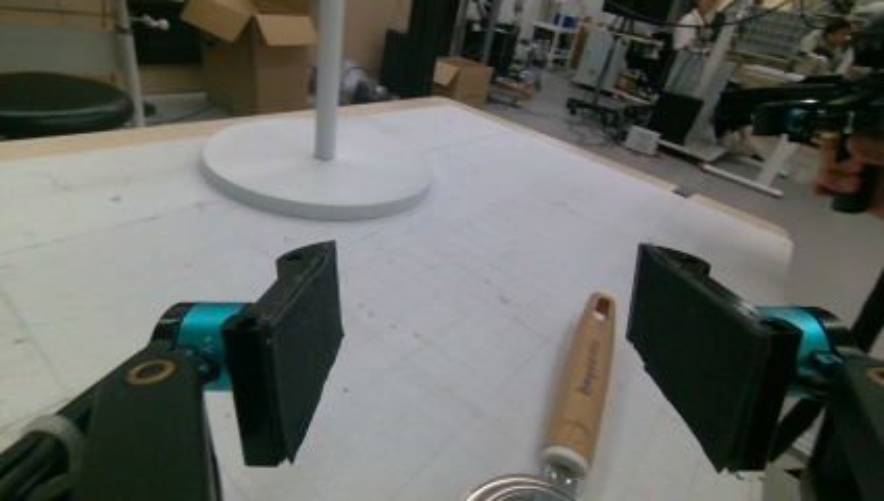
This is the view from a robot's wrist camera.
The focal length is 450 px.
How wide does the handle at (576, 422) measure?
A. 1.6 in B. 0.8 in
B
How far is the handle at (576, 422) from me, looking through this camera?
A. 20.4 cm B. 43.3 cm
A
